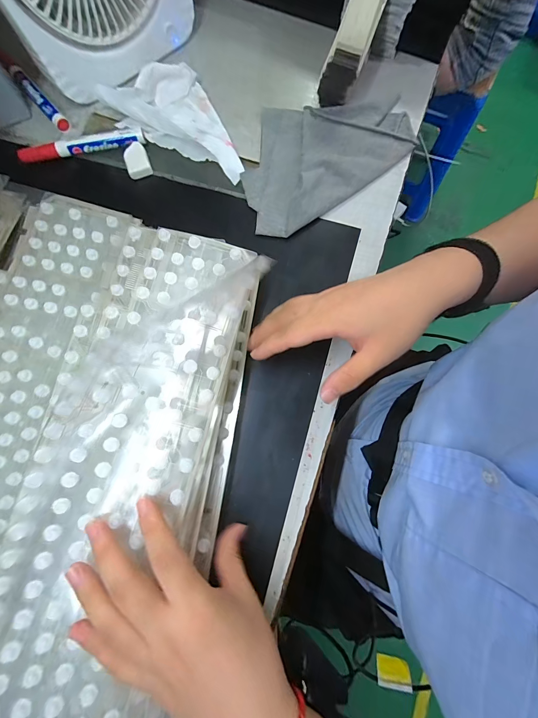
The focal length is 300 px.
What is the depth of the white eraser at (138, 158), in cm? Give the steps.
Edges: (131, 143), (143, 178)
True size parallel to the image plane ≈ 4.2 cm
Apparent size = √((143 - 131)² + (178 - 143)²) = 37 px
Depth = focal length · true size / apparent size = 300 · 4.2 / 37 = 34.1 cm
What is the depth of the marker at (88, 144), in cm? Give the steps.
Edges: (17, 157), (141, 134)
True size parallel to the image plane ≈ 14.4 cm
Apparent size = √((141 - 17)² + (157 - 134)²) = 126 px
Depth = focal length · true size / apparent size = 300 · 14.4 / 126 = 34.3 cm
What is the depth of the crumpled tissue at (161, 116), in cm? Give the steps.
Edges: (100, 85), (235, 185)
True size parallel to the image plane ≈ 19.2 cm
Apparent size = √((235 - 100)² + (185 - 85)²) = 168 px
Depth = focal length · true size / apparent size = 300 · 19.2 / 168 = 34.3 cm
